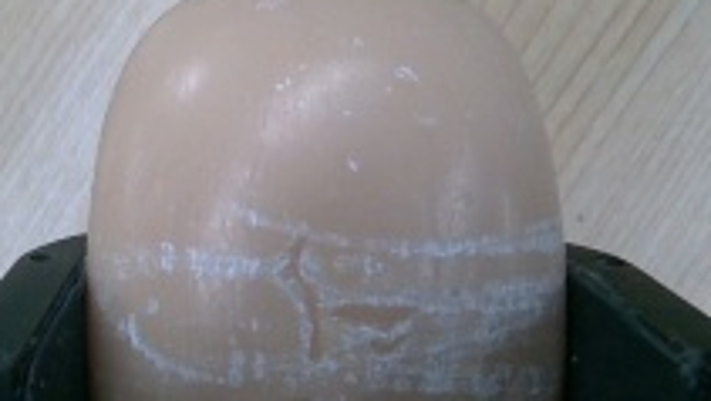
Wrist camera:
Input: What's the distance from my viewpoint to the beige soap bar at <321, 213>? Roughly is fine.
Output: Depth: 7 centimetres.
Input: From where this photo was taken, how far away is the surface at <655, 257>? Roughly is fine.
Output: Around 16 centimetres.
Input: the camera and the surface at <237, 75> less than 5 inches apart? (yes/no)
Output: Yes
